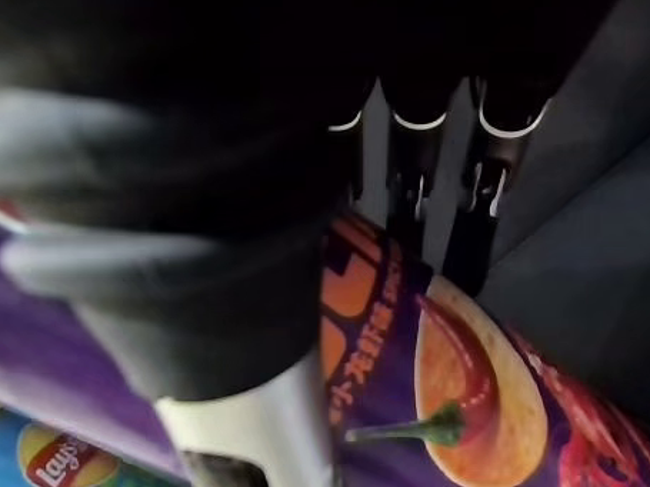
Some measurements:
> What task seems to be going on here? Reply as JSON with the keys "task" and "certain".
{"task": "handling or picking up snack packages", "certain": false}
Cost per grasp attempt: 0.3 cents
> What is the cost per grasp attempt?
0.3 cents
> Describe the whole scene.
A blurry dark and pale object, possibly part of the gripper, fills much of the left side in front of some snack packages. One package is purple with orange lettering, a red chili pepper and a chip pictured on it, and a blue one with a Lay's logo shows at the lower left. The background is dark and grey, with some shiny curved edges near the top.
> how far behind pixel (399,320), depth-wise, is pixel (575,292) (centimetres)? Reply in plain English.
Pixel (575,292) sits deeper in the scene than pixel (399,320), by 11.2 centimeters.
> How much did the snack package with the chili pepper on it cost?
The photo doesn't show what that package cost, so I can't tell.
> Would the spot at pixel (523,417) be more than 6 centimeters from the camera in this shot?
Yes.
